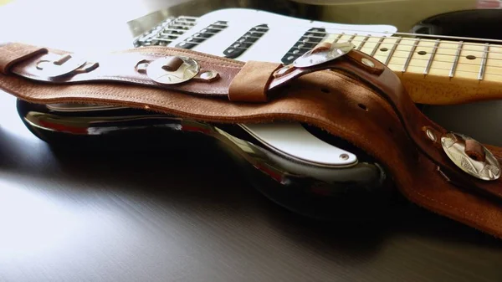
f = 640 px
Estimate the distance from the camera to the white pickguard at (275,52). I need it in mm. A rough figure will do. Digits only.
532
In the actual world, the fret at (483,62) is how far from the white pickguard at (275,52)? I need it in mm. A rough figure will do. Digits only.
164
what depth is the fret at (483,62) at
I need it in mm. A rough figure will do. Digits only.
460
